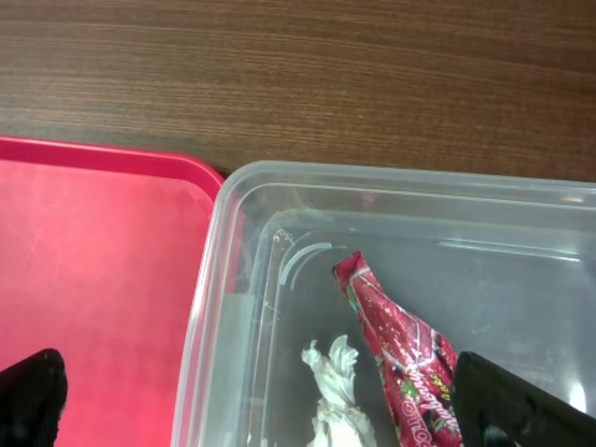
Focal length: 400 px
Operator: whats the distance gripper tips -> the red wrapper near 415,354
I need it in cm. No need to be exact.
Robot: about 15 centimeters
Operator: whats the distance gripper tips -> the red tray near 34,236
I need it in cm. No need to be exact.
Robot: about 24 centimeters
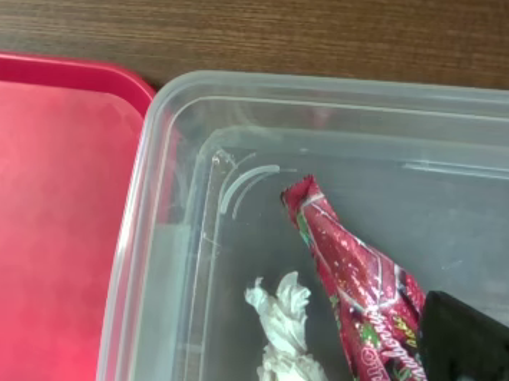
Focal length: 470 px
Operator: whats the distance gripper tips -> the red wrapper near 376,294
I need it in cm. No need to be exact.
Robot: about 15 centimeters
